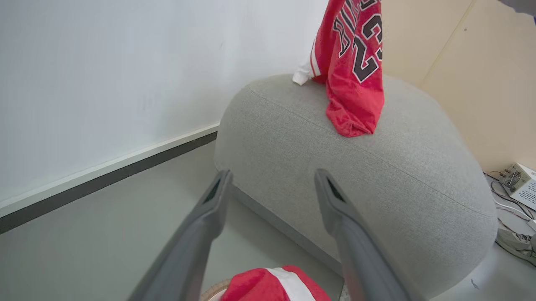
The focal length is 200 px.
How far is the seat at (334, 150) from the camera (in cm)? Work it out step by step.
Physical span ~ 50.9 cm
Opposite edges: (245, 87), (485, 256)
Apparent span = sqrt((485 - 245)**2 + (256 - 87)**2) = 294 px
Distance from the camera = focal length * physical span / apparent span = 200 * 50.9 / 294 = 34.6 cm
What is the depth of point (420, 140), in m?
0.36
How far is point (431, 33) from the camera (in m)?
1.15
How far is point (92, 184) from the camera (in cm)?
46.5
